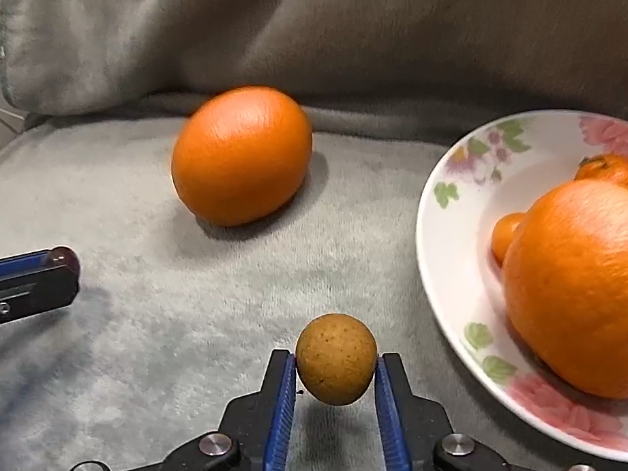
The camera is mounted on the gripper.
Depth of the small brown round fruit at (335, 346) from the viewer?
11.3 cm.
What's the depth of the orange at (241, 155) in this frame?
17.6 cm.
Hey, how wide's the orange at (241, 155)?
7.0 cm.
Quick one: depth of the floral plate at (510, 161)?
18.5 cm.
